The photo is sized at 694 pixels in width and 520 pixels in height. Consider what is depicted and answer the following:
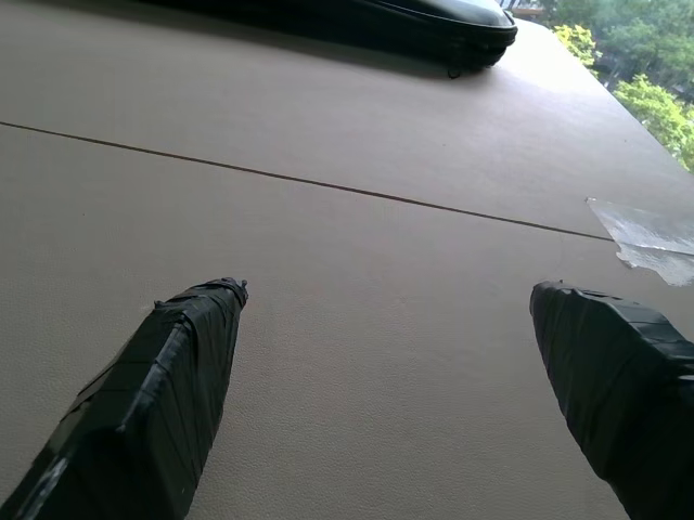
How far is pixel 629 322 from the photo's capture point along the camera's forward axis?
0.223ft

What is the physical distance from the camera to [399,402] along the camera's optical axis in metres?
0.122

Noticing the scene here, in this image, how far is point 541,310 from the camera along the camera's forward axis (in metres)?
0.099

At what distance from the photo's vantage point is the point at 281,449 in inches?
3.78

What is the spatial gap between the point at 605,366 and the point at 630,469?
0.054ft

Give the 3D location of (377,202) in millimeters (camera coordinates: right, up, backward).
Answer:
(18, 27, -198)

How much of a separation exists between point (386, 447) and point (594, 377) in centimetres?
5.8

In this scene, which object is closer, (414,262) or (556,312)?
(556,312)

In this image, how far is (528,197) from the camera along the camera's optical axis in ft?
0.764

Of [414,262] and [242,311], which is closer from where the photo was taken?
[242,311]

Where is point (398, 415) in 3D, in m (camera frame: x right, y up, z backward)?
(0.016, -0.044, -0.120)

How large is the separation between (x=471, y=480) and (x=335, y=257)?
0.290ft

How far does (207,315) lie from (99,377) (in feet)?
0.072

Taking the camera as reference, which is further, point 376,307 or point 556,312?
point 376,307

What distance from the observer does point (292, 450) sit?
0.098 meters

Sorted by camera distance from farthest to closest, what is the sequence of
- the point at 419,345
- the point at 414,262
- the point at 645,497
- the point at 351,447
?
the point at 414,262
the point at 419,345
the point at 351,447
the point at 645,497

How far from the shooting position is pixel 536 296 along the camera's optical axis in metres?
0.105

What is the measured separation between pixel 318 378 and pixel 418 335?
1.60 inches

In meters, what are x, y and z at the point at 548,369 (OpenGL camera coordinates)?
(0.048, -0.025, -0.097)

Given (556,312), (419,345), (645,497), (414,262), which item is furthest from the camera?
(414,262)

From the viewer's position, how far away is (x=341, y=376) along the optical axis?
4.85 inches

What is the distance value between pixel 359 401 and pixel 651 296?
157 millimetres

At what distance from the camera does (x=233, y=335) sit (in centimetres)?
10.8
